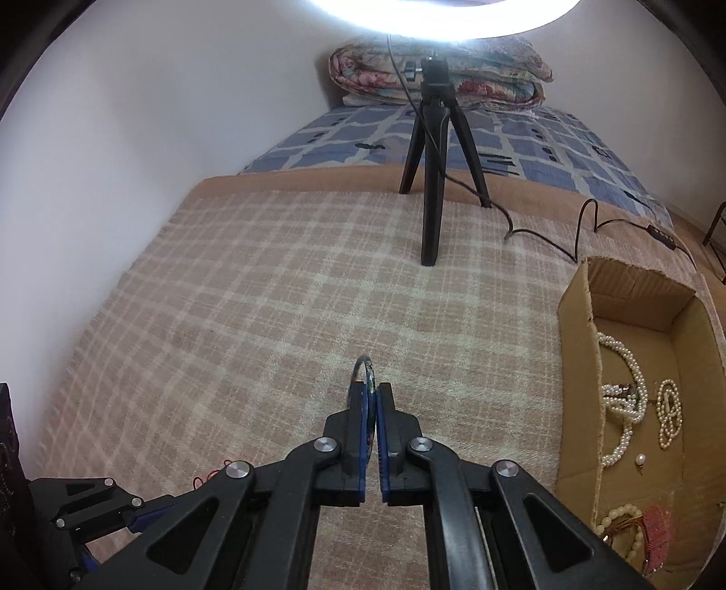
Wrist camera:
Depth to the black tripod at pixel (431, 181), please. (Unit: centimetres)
23.2

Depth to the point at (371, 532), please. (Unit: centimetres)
13.5

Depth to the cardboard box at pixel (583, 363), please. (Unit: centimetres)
13.5

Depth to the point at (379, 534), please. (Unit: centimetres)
13.4

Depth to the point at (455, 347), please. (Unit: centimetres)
20.4

